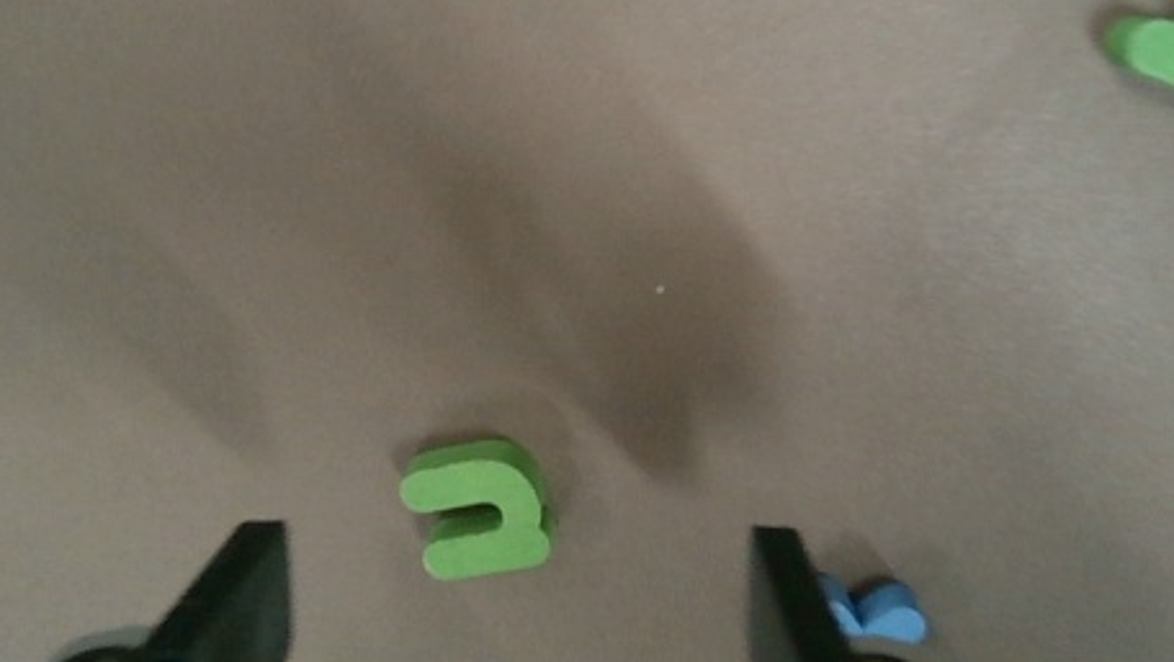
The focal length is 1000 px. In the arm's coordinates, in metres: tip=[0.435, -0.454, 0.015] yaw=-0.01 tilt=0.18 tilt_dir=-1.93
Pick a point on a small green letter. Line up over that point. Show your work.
Small green letter: pixel (477, 511)
Going straight down, the gripper lands at: (527, 546)
Error right in the image ≈ -0.010 m
Error up in the image ≈ 0.003 m
Image right, in the arm's axes = (cos(yaw), sin(yaw)) = (cos(-0.01), sin(-0.01)) = (1.000, -0.010)
Image up, in the arm's axes = (-sin(yaw), cos(yaw)) = (0.010, 1.000)
Move = error right * image right + error up * image up = -0.010 * (1.000, -0.010) + 0.003 * (0.010, 1.000) = (-0.010, 0.003) m
New position = tip + move = (0.435, -0.454) + (-0.010, 0.003) = (0.425, -0.451) m
Distance to move = sqrt((-0.010)^2 + 0.003^2) = 0.010 m
Lined up before the move (within 0.02 m)? 0.010 < 0.02, so yes
